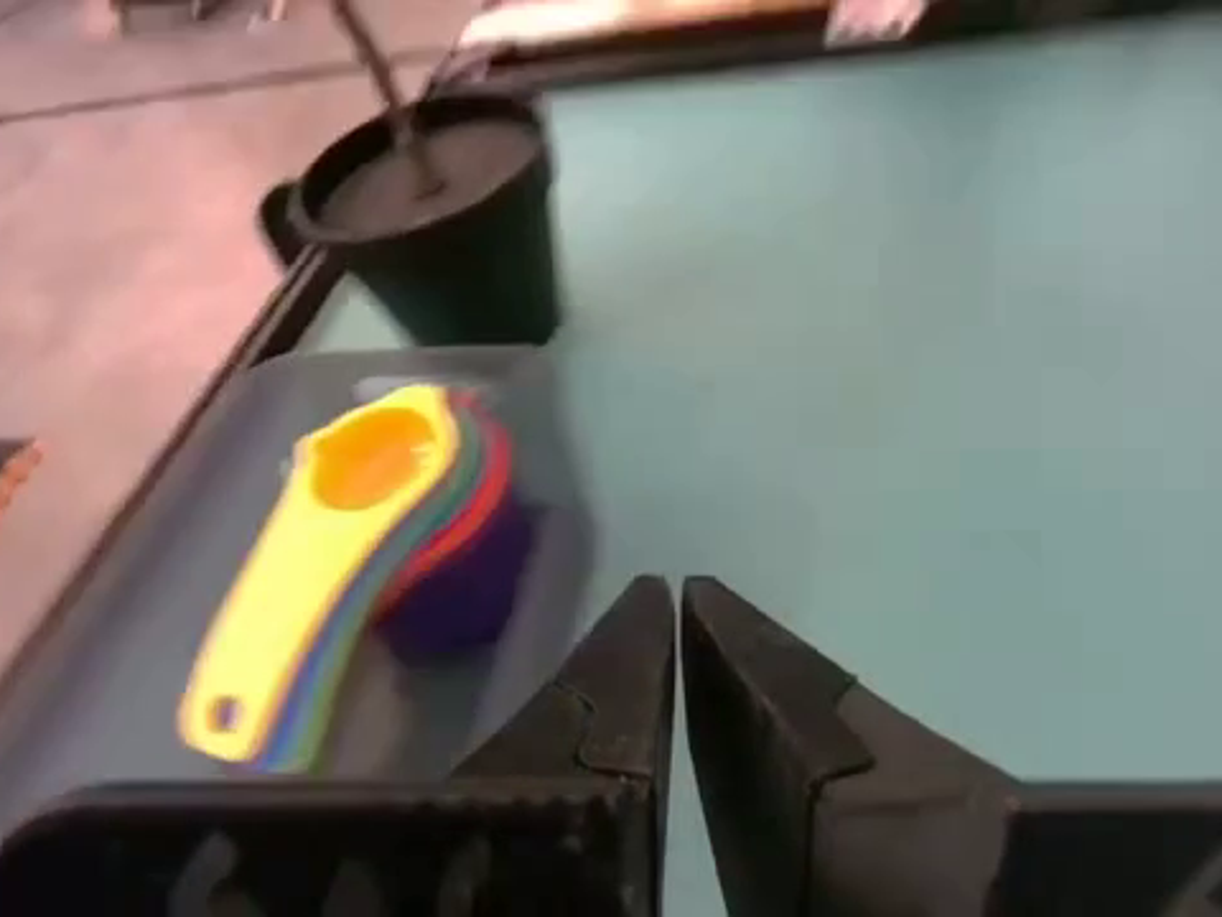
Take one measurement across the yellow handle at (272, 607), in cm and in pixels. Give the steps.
Real size ≈ 13.3 cm
Opposite edges: (184, 738), (422, 385)
Size in pixels = √((422 - 184)² + (738 - 385)²) = 426 px
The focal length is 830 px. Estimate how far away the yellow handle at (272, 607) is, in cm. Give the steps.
Depth = focal length · real size / size in pixels = 830 · 13.3 / 426 = 25.9 cm
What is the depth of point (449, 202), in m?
0.342
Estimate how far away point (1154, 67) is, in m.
0.430
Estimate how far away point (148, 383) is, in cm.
208.1
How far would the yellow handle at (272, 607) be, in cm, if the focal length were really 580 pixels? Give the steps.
Depth = focal length · real size / size in pixels = 580 · 13.3 / 426 = 18.1 cm
